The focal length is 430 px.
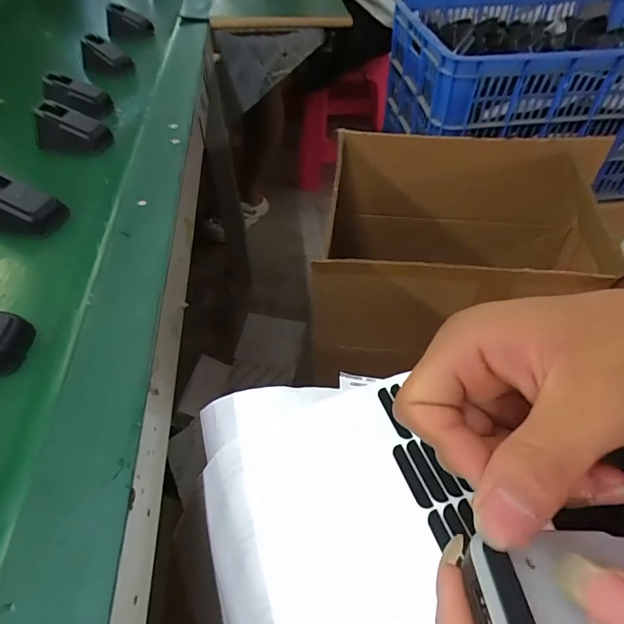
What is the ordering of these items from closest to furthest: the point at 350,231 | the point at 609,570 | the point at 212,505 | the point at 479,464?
the point at 609,570, the point at 479,464, the point at 212,505, the point at 350,231

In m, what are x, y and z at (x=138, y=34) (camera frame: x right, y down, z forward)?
(-0.292, -0.466, 0.720)

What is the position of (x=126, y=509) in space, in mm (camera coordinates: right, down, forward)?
(-93, 99, 214)

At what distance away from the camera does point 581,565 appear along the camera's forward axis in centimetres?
12.5

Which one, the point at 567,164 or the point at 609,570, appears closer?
the point at 609,570

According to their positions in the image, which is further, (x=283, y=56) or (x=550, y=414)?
(x=283, y=56)

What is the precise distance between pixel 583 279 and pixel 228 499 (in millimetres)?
486

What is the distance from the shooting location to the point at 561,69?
698 mm

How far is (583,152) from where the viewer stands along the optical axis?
0.762m

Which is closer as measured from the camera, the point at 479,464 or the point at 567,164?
the point at 479,464

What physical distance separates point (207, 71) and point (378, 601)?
33.09 inches

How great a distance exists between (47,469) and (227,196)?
934mm

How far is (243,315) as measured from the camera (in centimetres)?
119.2

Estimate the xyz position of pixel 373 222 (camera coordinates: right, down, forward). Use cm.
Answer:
(13.2, -19.2, 91.7)

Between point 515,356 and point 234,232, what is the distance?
113.2cm

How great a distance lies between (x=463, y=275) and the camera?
1.799ft

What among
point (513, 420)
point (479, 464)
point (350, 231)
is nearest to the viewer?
point (479, 464)

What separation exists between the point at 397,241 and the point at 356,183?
159 mm

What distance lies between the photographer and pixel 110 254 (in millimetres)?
338

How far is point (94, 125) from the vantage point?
45.7 cm

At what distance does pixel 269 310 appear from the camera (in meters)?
1.234

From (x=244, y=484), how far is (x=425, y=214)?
2.443 ft

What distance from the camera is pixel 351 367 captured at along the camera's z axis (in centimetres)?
69.5
